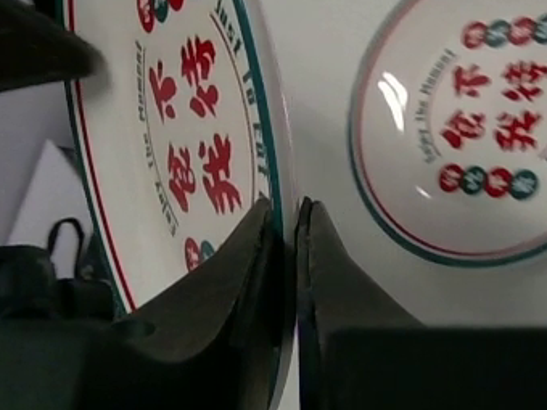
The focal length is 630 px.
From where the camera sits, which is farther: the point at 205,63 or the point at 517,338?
the point at 205,63

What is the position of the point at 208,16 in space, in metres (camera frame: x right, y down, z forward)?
(-0.018, -0.053, 0.173)

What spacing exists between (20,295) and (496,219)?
410 millimetres

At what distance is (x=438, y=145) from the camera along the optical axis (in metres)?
0.395

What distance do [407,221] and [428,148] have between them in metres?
0.049

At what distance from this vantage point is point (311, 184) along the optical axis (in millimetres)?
506

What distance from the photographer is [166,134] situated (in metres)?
0.221

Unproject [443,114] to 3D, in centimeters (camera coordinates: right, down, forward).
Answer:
(10.9, -5.8, 39.6)

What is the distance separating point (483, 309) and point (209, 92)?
259mm

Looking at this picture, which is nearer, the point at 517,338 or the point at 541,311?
the point at 517,338

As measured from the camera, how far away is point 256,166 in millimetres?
167

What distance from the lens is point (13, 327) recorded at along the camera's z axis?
3.6 cm

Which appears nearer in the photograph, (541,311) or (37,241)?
(541,311)

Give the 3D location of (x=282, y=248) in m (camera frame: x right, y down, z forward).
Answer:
(0.002, 0.008, 0.124)

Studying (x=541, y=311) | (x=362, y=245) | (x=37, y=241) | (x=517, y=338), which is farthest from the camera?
(x=37, y=241)

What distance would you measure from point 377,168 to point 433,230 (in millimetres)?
62

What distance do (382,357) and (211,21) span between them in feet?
0.499

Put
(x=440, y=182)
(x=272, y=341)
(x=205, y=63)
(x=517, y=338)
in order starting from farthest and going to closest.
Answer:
1. (x=440, y=182)
2. (x=205, y=63)
3. (x=272, y=341)
4. (x=517, y=338)

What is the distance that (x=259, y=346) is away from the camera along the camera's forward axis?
9.9 centimetres

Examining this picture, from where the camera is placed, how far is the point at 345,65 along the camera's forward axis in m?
0.501

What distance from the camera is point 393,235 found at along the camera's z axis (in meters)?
0.391

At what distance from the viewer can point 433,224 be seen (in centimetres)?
38.3

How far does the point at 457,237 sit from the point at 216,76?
234 millimetres
